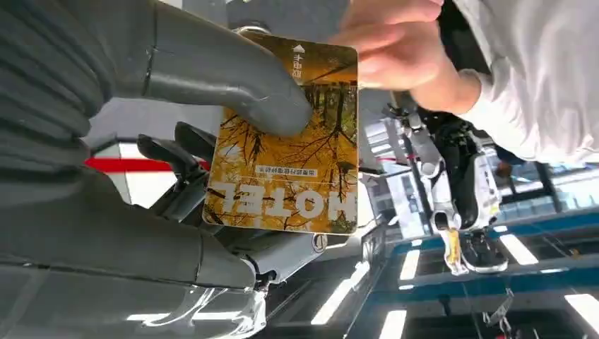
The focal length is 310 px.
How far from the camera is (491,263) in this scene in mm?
1709

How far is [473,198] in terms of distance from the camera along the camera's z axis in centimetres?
160.7

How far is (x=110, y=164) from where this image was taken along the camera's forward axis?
2.782ft

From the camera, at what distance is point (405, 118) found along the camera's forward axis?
1643 millimetres

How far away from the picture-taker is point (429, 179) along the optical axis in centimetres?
158.3

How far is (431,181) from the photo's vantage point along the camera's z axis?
5.203 ft

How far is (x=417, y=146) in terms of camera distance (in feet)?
5.341
